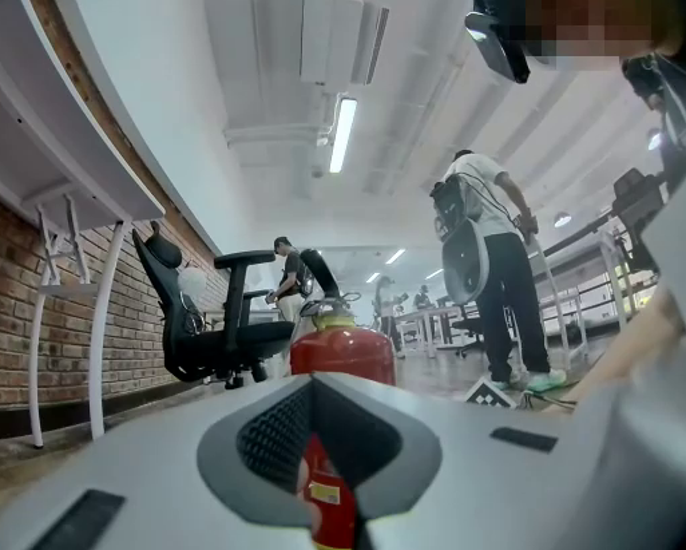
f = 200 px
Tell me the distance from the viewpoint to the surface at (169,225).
3.6 feet
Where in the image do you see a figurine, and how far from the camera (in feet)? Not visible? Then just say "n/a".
n/a
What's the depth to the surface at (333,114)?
6.6 feet
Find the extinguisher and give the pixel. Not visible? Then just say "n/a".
(343,344)
